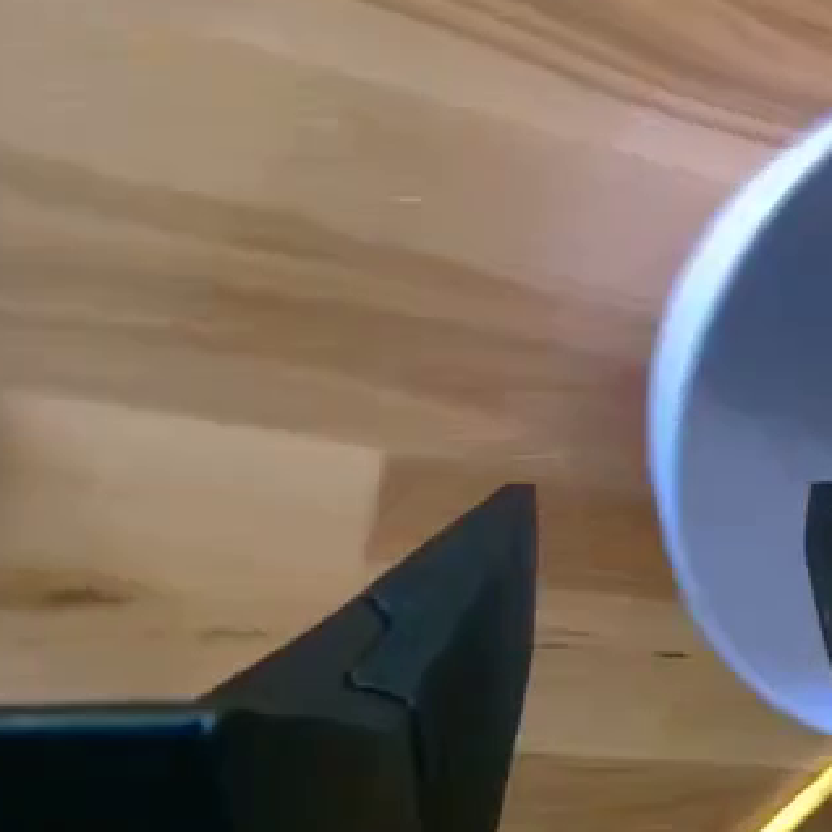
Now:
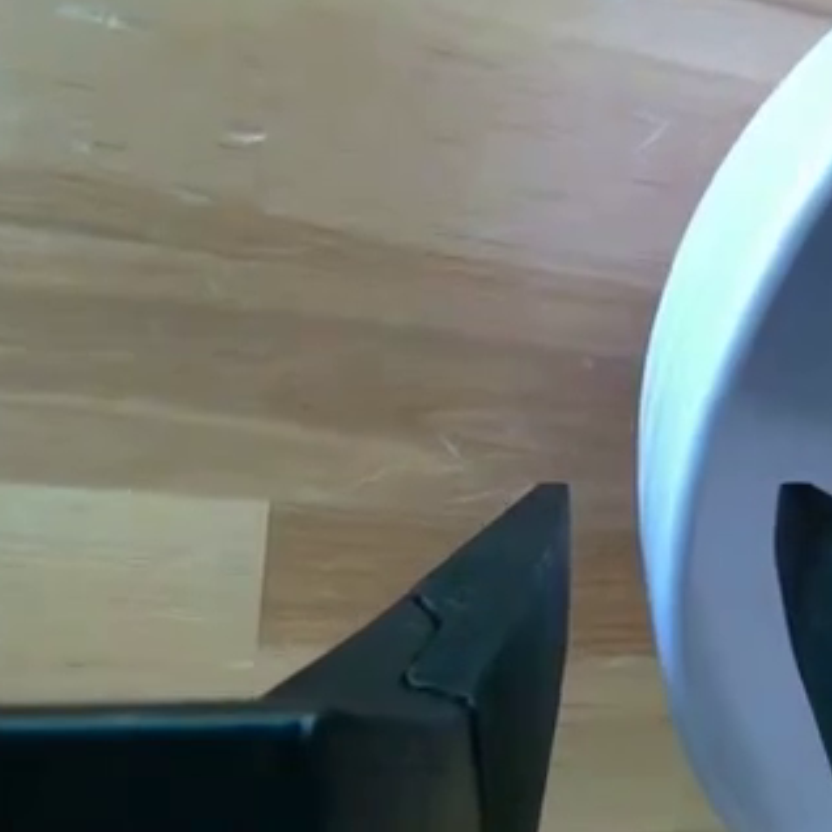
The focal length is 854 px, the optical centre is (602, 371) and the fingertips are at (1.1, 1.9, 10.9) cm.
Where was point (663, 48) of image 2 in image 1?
[667, 159]
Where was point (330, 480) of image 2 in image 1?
[428, 435]
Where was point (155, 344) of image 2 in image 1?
[322, 330]
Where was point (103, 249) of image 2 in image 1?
[300, 265]
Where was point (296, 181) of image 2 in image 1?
[429, 229]
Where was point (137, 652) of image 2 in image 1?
[277, 560]
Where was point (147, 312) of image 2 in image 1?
[321, 308]
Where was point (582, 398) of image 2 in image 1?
[604, 390]
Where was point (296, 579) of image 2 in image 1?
[396, 511]
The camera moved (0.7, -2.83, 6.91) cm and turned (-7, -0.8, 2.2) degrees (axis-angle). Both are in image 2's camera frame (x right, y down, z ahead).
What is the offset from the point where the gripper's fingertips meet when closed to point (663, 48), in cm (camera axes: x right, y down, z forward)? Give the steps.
In image 1: (667, 159)
Lens distortion: small, but there's too little parallax to triangulate reliably
Estimated depth ~ 13.8 cm
Right of the camera = (x - centre x) * depth / focal length = (663 - 602) * 13.8 / 854 = 1.0 cm
Down from the camera = (y - centre y) * depth / focal length = (48 - 371) * 13.8 / 854 = -5.2 cm
From the fingertips = (right, down, depth) - fingertips = (1.0, -5.2, 13.8) - (1.1, 1.9, 10.9) = (-0.1, -7.1, 2.9) cm
Between the fingers? no
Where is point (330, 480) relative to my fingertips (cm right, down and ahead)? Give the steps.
In image 1: (428, 435)
Lens distortion: small
With the camera's turn undone = (428, 435) rotated by (7, 0.8, -2.2) degrees = (441, 337)
Shift in y = 337 - 480 = -143 px
Pixels from centre = 337 - 371 = -34 px
Depth = (focal length * move down - pixels from centre * move ahead) / shift = (854 * (-2.83) - (-34) * 6.91) / (-143) = (-2416.82 - (-234.94)) / (-143) = -2181.88 / (-143) = 15.3 cm
Right of the camera = (x - centre x) * depth / focal length = (330 - 602) * 15.3 / 854 = -4.9 cm
Down from the camera = (y - centre y) * depth / focal length = (480 - 371) * 15.3 / 854 = 2.0 cm
From the fingertips = (right, down, depth) - fingertips = (-4.9, 2.0, 15.3) - (1.1, 1.9, 10.9) = (-6.0, 0.1, 4.4) cm
Between the fingers? no
